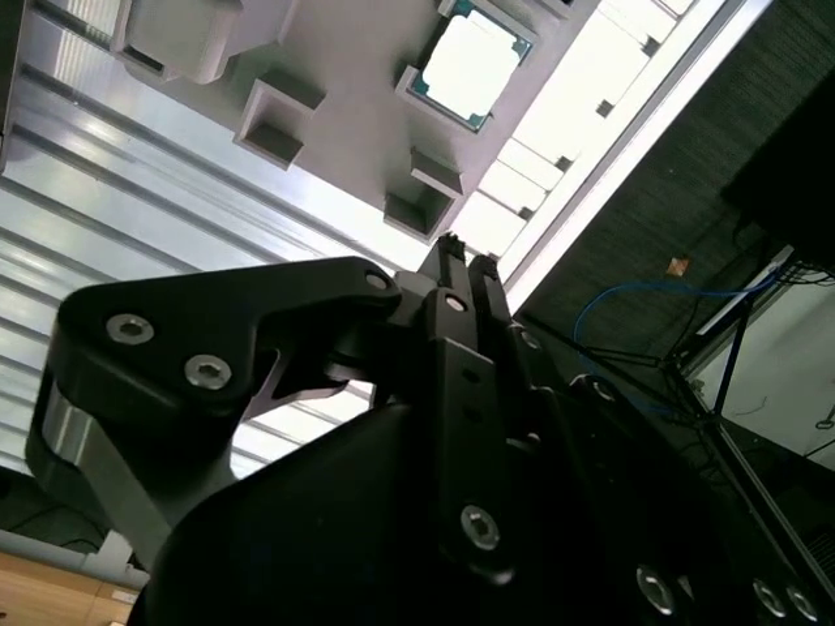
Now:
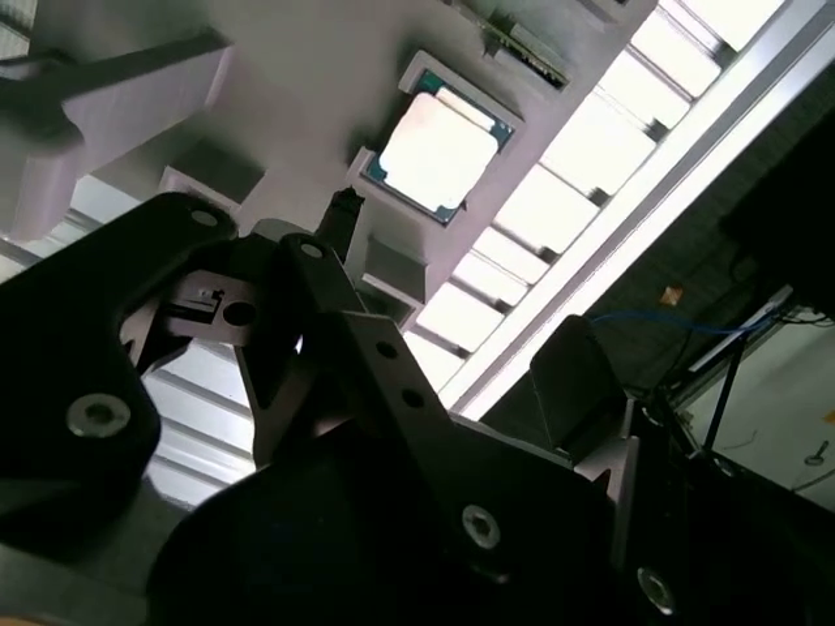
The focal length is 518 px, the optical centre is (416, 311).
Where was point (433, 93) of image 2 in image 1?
[466, 15]
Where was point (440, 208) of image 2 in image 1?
[472, 115]
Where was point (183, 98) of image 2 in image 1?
[271, 20]
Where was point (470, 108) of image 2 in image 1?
[496, 28]
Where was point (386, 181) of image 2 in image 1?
[428, 94]
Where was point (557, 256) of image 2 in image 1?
[570, 163]
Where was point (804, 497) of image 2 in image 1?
[815, 462]
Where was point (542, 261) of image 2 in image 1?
[557, 169]
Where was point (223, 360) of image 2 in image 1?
hidden
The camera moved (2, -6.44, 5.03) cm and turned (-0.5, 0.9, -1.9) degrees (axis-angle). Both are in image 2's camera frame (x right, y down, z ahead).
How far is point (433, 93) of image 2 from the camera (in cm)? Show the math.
In image 1: (466, 15)
Lens distortion: small
With the camera's turn undone = (466, 15) rotated by (0.5, -0.9, 1.9) degrees = (468, 11)
Parallax in y = 11 - 93 = -82 px
Pixels from centre = 11 - 311 = -300 px
Depth = (focal length * move down - pixels from centre * move ahead) / parallax = (518 * (-6.44) - (-300) * 5.03) / (-82) = (-3335.92 - (-1509)) / (-82) = -1826.92 / (-82) = 22.3 cm
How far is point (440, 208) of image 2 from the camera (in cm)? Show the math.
In image 1: (472, 115)
Lens distortion: small
With the camera's turn undone = (472, 115) rotated by (0.5, -0.9, 1.9) degrees = (471, 112)
Parallax in y = 112 - 208 = -96 px
Pixels from centre = 112 - 311 = -199 px
Depth = (focal length * move down - pixels from centre * move ahead) / parallax = (518 * (-6.44) - (-199) * 5.03) / (-96) = (-3335.92 - (-1000.97)) / (-96) = -2334.95 / (-96) = 24.3 cm
